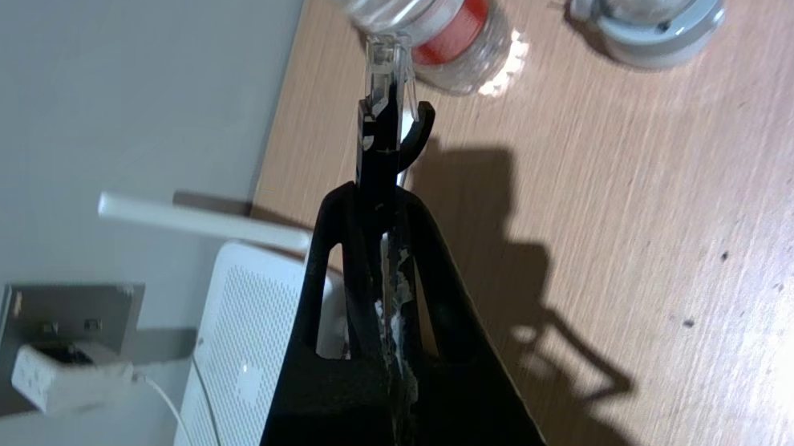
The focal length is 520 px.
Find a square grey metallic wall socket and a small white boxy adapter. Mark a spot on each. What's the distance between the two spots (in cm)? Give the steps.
Square grey metallic wall socket: pixel (67, 313), depth ≈ 33.7 cm
Small white boxy adapter: pixel (71, 375), depth ≈ 31.2 cm
Offset in the image plane ≈ 3.6 cm
Depth offset = 33.7 - 31.2 = 2.5 cm
Distance = √(offset in the image plane² + depth offset²) = √(3.6² + 2.5²) = 4.4 cm
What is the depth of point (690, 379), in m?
0.293
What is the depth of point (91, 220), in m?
0.341
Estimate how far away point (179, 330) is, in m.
0.418
